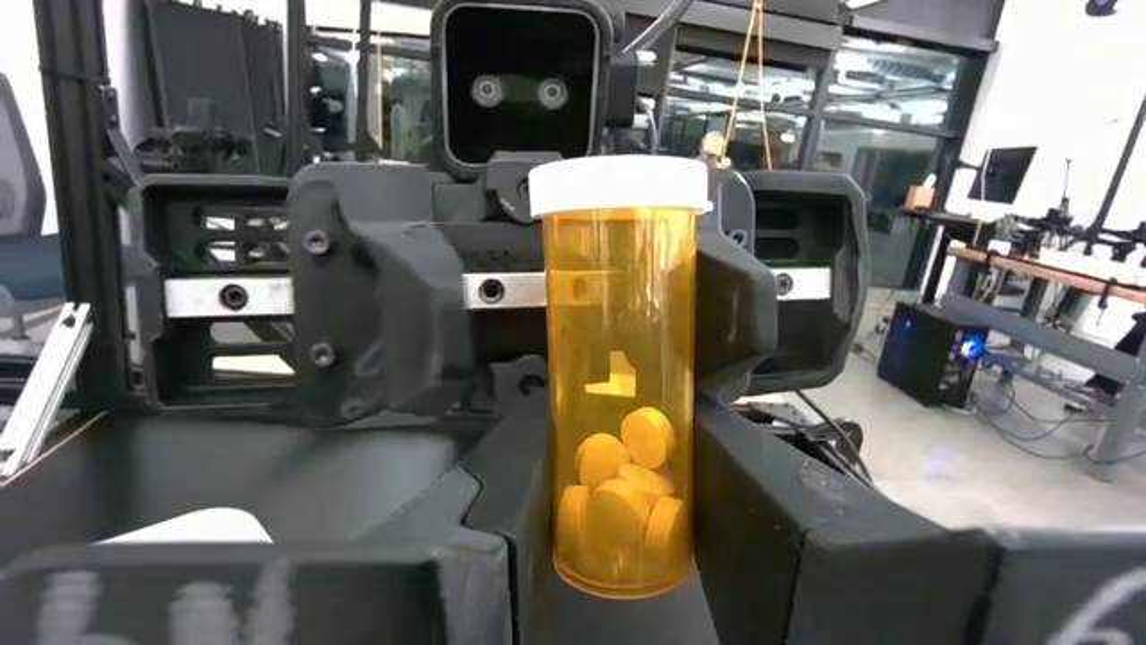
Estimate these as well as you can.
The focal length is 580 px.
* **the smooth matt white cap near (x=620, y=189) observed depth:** 84 millimeters
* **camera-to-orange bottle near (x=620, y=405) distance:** 87 millimeters
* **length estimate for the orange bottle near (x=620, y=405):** 66 millimeters
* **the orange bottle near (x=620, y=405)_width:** 22 millimeters
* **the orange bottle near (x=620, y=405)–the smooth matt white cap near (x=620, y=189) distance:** 32 millimeters
